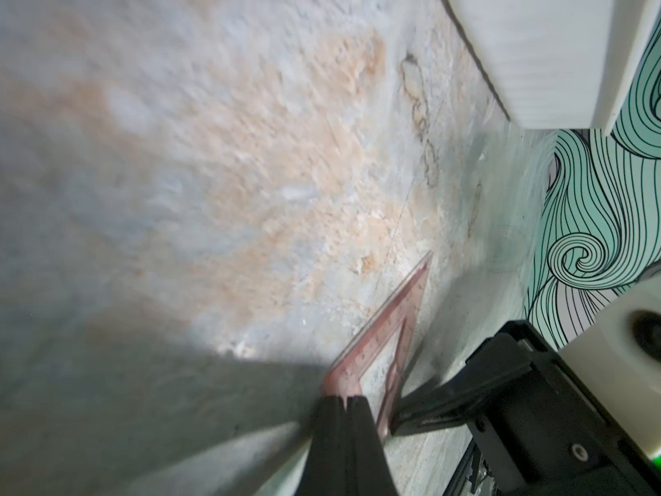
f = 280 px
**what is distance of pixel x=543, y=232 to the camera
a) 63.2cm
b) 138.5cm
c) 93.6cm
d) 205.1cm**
a

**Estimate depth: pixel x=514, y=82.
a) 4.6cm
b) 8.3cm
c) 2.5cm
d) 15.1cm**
d

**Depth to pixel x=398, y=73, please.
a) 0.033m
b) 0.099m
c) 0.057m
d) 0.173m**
b

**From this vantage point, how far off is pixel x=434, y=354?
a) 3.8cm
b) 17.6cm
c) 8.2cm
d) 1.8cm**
b

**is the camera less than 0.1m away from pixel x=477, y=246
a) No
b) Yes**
a

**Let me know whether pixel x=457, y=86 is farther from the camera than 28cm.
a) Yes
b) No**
b

